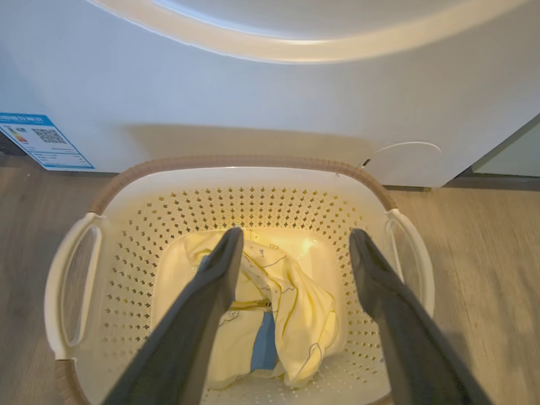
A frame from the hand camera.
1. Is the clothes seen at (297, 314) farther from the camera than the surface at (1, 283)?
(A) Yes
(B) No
B
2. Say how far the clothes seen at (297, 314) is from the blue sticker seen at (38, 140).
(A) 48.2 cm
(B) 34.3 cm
B
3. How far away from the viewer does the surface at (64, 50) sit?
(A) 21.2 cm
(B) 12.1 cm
A
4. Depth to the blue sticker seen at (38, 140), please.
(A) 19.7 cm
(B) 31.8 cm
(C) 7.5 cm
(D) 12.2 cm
B
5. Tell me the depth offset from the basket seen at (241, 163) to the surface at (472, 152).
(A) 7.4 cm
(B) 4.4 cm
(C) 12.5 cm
B
